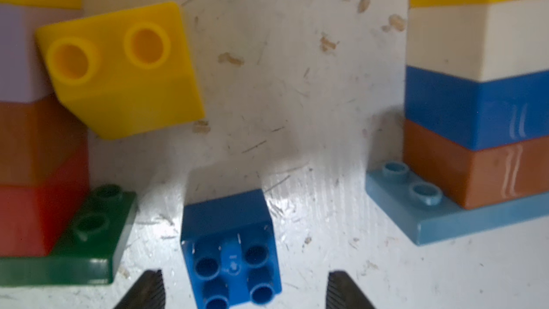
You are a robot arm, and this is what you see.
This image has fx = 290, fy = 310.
Going to the yellow brick near (118, 62) after the small blue lego brick near (228, 244), would the gripper head right or left? left
If a vertical crop line were drawn between the small blue lego brick near (228, 244) and the yellow brick near (118, 62), which side, left or right, should you keep to retain the yellow brick near (118, 62)? left
